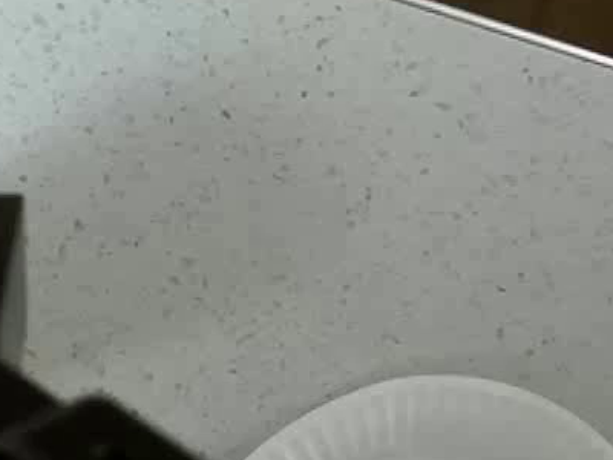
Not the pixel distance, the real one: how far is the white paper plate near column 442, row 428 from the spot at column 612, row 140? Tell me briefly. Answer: Looks like 5.2 inches.
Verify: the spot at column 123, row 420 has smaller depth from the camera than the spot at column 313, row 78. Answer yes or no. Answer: yes
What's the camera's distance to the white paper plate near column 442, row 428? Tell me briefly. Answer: 18.5 inches from the camera.
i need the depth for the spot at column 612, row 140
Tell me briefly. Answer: Maybe 18.5 inches.
